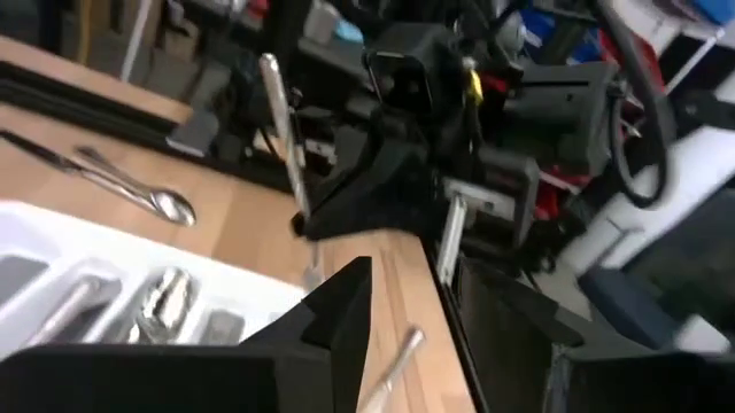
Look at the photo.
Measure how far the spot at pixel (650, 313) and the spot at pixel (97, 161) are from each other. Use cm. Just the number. 191.1
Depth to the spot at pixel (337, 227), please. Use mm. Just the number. 213
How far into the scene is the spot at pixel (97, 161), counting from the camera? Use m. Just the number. 0.463
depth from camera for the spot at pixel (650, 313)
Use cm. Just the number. 152.9
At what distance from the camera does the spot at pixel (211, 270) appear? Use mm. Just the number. 363
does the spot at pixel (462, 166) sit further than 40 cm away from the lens no
